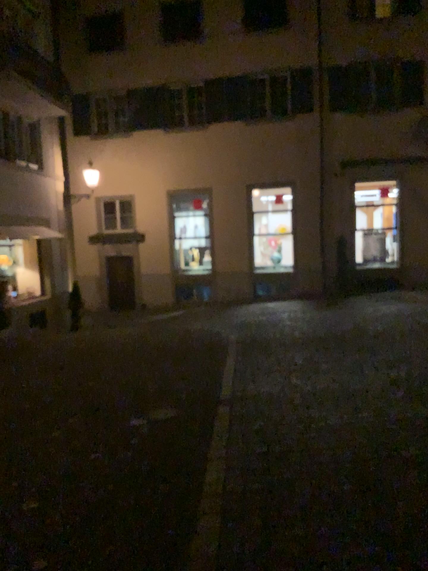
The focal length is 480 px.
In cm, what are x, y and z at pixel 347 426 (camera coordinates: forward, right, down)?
(439, 123, 134)

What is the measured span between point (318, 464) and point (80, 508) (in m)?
1.76

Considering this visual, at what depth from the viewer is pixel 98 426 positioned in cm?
477

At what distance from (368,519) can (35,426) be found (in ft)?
10.7

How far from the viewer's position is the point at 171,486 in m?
3.44

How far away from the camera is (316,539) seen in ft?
8.72

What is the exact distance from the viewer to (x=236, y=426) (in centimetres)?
464

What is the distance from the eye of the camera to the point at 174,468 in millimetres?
3734

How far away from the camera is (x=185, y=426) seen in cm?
475

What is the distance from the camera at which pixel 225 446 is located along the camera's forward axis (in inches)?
164

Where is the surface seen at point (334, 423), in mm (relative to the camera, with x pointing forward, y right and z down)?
(4477, 1126, 1341)

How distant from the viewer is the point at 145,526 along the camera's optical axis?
290 cm

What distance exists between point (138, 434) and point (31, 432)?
1011mm

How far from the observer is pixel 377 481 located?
10.9 ft

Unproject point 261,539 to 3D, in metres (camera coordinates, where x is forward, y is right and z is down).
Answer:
(2.70, 0.27, 1.46)
